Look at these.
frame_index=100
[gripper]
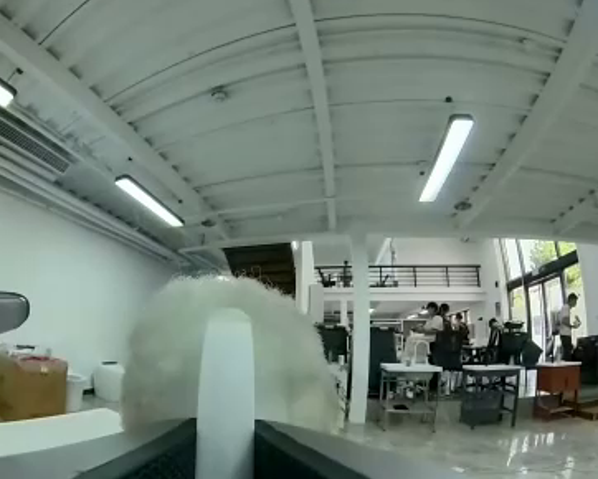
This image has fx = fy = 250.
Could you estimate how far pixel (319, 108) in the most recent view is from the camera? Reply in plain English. Pixel (319, 108) in the most recent view has a depth from the camera of 1.92 metres.
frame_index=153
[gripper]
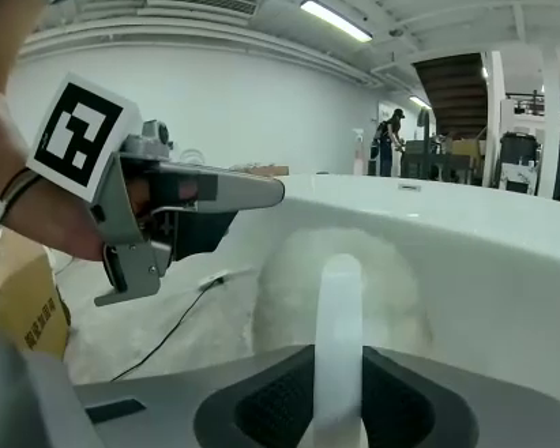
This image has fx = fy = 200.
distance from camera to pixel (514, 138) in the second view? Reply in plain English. Seen from the camera, pixel (514, 138) in the second view lies at a depth of 1.57 metres.
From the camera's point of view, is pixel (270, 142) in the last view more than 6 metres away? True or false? false
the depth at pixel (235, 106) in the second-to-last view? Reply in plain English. The camera is separated from pixel (235, 106) in the second-to-last view by 1.98 metres.
